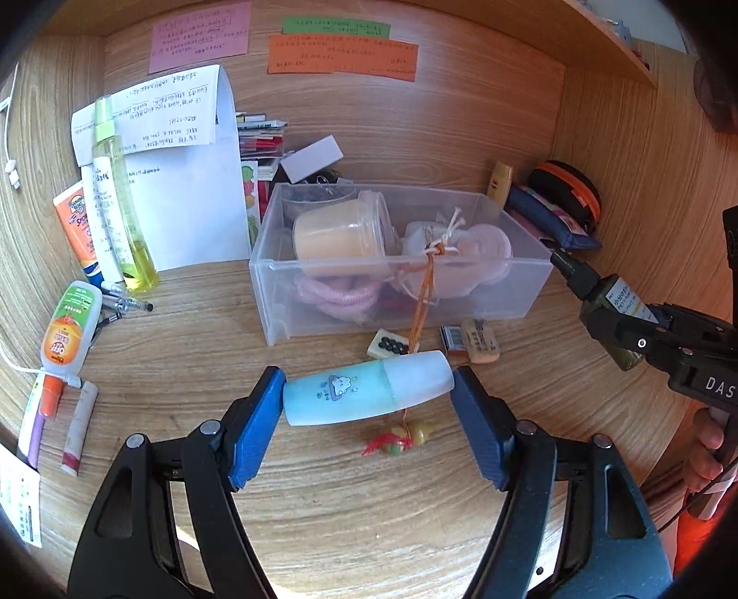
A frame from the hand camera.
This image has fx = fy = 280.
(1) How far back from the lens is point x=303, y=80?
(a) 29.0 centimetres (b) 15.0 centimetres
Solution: a
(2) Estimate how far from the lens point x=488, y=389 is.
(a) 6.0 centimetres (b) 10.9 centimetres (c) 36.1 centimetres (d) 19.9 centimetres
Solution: d
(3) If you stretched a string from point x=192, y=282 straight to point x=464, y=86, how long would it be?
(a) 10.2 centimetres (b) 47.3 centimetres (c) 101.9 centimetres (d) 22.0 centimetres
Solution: b
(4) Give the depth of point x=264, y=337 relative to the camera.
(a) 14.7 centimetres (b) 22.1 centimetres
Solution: b
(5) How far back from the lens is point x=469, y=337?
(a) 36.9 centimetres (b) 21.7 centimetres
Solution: b
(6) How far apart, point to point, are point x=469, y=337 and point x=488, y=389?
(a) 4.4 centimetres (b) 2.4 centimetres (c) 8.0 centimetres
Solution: a
